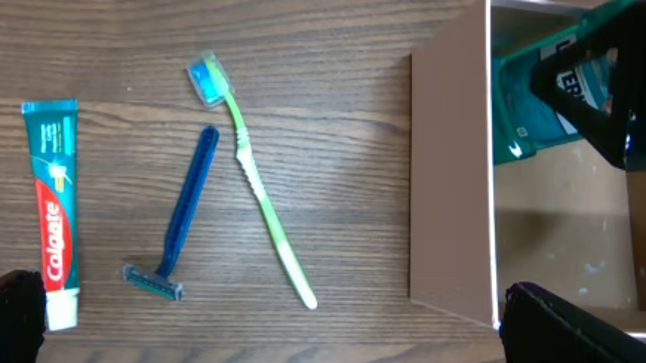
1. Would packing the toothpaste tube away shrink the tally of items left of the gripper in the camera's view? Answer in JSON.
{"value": "yes"}
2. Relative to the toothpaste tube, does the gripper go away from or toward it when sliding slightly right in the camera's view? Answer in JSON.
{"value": "away from"}
